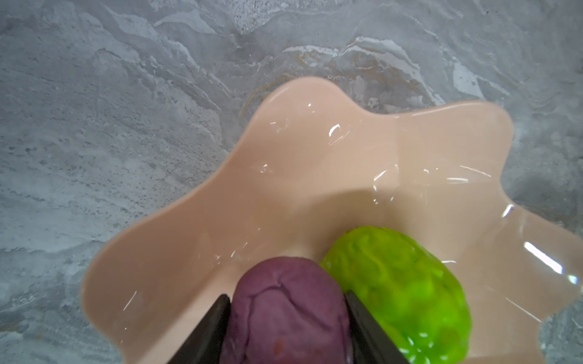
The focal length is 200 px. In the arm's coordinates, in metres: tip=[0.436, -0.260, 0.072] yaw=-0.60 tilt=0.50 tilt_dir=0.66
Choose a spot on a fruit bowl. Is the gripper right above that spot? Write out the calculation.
Fruit bowl: pixel (188, 236)
Where the gripper would land: (284, 305)
Gap right in the picture ≈ -0.043 m
Gap up in the picture ≈ 0.030 m
Picture right, in the arm's axes = (cos(yaw), sin(yaw)) = (cos(-0.60), sin(-0.60)) = (0.825, -0.565)
Picture up, in the arm's axes = (-sin(yaw), cos(yaw)) = (0.565, 0.825)
Move = gap right × picture right + gap up × picture up = -0.043 × (0.825, -0.565) + 0.030 × (0.565, 0.825) = (-0.019, 0.049) m
New position = tip + move = (0.436, -0.260) + (-0.019, 0.049) = (0.417, -0.211) m
Distance to move = √((-0.019)² + 0.049²) = 0.053 m
Lined up (within 0.02 m)? 0.053 ≥ 0.02, so no
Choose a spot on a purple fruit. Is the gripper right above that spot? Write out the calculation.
Purple fruit: pixel (284, 331)
Where the gripper would land: (284, 305)
Gap right in the picture ≈ -0.004 m
Gap up in the picture ≈ 0.006 m, after correcting for the viewing angle (in raw pixels, the point is below the landing spot)
Picture right, in the arm's axes = (cos(yaw), sin(yaw)) = (cos(-0.60), sin(-0.60)) = (0.825, -0.565)
Picture up, in the arm's axes = (-sin(yaw), cos(yaw)) = (0.565, 0.825)
Move = gap right × picture right + gap up × picture up = -0.004 × (0.825, -0.565) + 0.006 × (0.565, 0.825) = (0.000, 0.007) m
New position = tip + move = (0.436, -0.260) + (0.000, 0.007) = (0.436, -0.253) m
Distance to move = √(0.000² + 0.007²) = 0.007 m
Lined up (within 0.02 m)? 0.007 < 0.02, so yes
